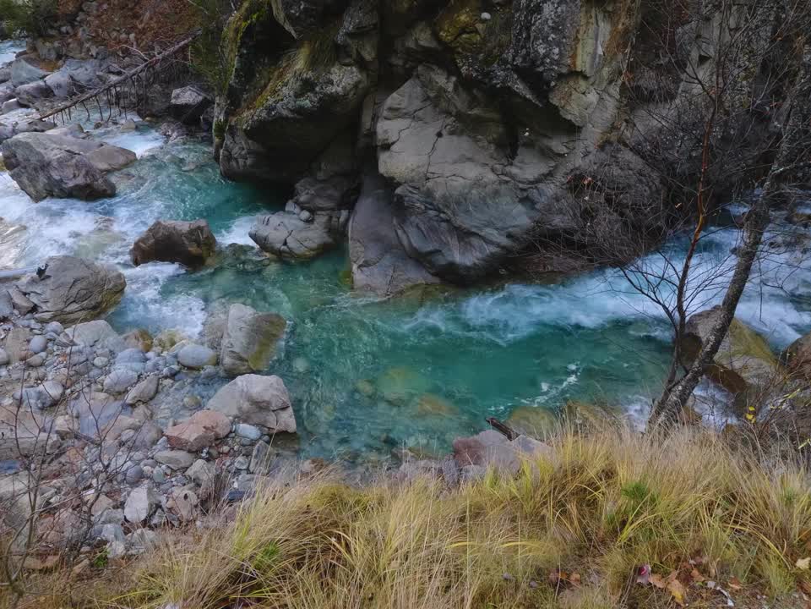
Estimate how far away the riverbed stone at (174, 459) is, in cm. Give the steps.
Edge pixels: (153, 458), (195, 458)
Real size ≈ 35.9 cm
Apparent size = 195 - 153 = 42 px
Focal length ≈ 570 px
Depth = focal length * real size / apparent size = 570 * 35.9 / 42 = 487.2 cm
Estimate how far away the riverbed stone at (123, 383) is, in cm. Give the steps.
Edge pixels: (103, 381), (137, 381)
Real size ≈ 35.3 cm
Apparent size = 137 - 103 = 34 px
Depth = focal length * real size / apparent size = 570 * 35.3 / 34 = 591.8 cm
